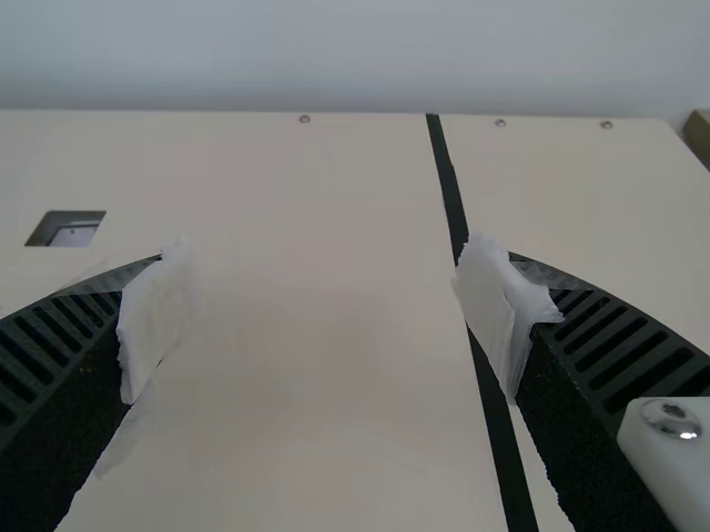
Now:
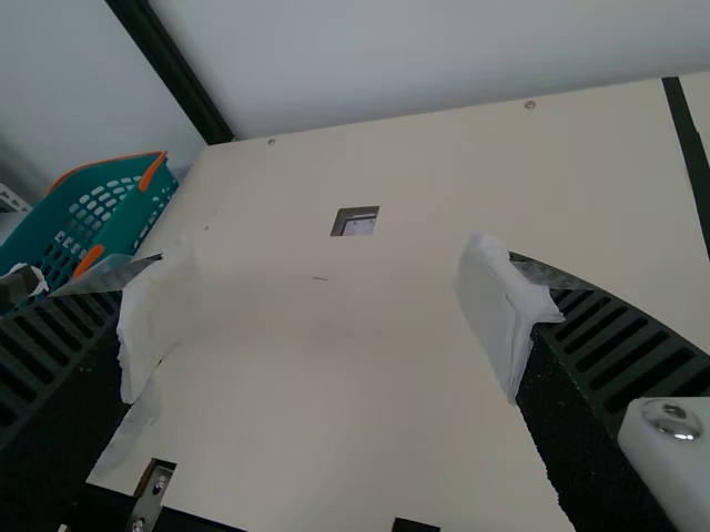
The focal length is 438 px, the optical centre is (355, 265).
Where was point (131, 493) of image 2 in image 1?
out of view
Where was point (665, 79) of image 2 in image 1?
[428, 115]
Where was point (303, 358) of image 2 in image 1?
out of view
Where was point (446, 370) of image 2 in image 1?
[155, 435]
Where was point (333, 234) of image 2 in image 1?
[32, 244]
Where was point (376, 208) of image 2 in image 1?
[101, 214]
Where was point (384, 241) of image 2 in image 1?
[103, 256]
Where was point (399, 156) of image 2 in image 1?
[147, 155]
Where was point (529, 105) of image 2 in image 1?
[304, 119]
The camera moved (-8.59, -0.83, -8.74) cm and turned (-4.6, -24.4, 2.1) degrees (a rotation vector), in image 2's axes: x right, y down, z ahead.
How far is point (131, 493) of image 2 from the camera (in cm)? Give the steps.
Same point in image 1: out of view, so can't triangulate
Estimated depth ≈ 46.6 cm
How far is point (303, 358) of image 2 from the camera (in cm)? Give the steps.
Same point in image 1: out of view, so can't triangulate
Estimated depth ≈ 49.4 cm
